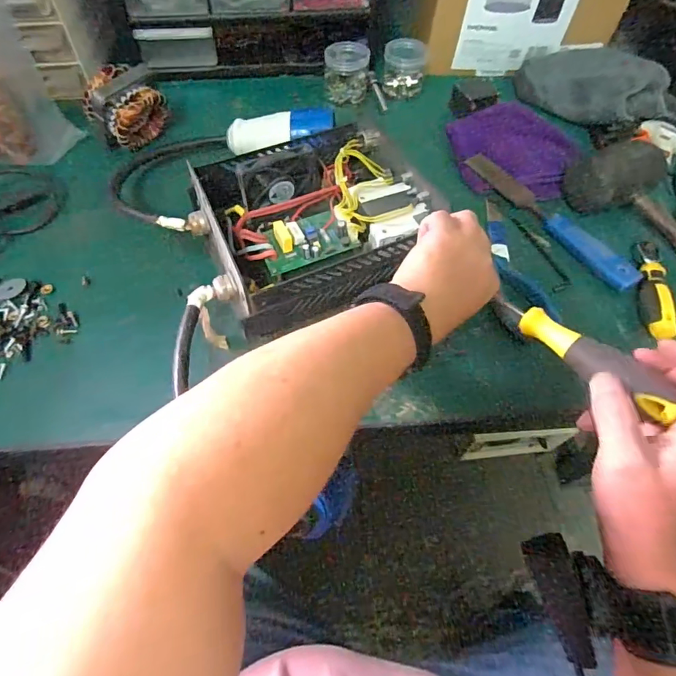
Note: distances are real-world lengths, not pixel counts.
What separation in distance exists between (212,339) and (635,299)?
419mm

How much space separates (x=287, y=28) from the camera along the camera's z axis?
2.080 feet

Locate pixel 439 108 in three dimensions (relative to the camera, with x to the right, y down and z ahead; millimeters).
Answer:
(141, -324, 596)

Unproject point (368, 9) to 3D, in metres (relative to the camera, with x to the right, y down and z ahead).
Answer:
(0.044, -0.475, 0.587)

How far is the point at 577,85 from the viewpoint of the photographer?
61.1 cm

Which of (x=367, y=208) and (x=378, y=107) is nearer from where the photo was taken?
(x=367, y=208)

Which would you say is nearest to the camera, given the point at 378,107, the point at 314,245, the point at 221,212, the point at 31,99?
the point at 314,245

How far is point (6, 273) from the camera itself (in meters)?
0.455

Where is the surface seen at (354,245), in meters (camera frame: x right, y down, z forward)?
(0.015, -0.091, 0.417)

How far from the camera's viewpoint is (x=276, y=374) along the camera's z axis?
0.220m

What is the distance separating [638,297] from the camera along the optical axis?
0.467m

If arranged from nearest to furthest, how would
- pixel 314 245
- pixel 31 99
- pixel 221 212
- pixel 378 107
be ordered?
1. pixel 314 245
2. pixel 221 212
3. pixel 31 99
4. pixel 378 107

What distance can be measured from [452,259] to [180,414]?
0.746ft

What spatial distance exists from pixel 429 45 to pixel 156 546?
28.57 inches

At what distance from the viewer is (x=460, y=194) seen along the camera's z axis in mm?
545

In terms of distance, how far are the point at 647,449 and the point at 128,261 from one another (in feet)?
1.535

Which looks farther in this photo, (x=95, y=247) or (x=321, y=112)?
(x=321, y=112)

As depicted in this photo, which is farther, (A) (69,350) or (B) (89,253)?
(B) (89,253)

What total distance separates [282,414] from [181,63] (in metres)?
0.640

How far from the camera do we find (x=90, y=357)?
0.423 meters

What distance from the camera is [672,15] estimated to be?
61.0 centimetres

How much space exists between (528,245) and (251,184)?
0.317 meters

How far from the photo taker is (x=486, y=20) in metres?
0.595
